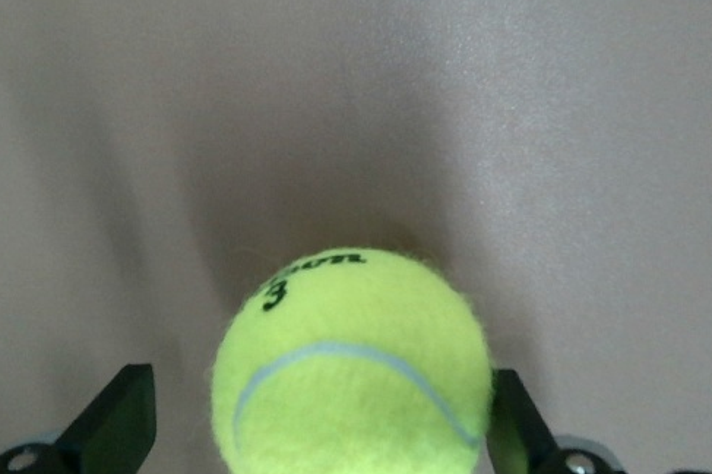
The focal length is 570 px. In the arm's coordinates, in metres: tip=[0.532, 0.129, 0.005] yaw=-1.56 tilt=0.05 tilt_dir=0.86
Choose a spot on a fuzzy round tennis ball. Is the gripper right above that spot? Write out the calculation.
Fuzzy round tennis ball: at (353, 384)
Where the gripper would land: (326, 382)
Gap right in the picture ≈ 0.010 m
Gap up in the picture ≈ 0.020 m
Picture right, in the arm's axes = (cos(yaw), sin(yaw)) = (cos(-1.56), sin(-1.56)) = (0.011, -1.000)
Picture up, in the arm's axes = (-sin(yaw), cos(yaw)) = (1.000, 0.011)
Move = gap right × picture right + gap up × picture up = 0.010 × (0.011, -1.000) + 0.020 × (1.000, 0.011) = (0.020, -0.010) m
Goal = tip + move = (0.532, 0.129) + (0.020, -0.010) = (0.552, 0.119) m
Length of the move = √(0.020² + (-0.010)²) = 0.022 m
Lined up (within 0.02 m)? 0.022 ≥ 0.02, so no
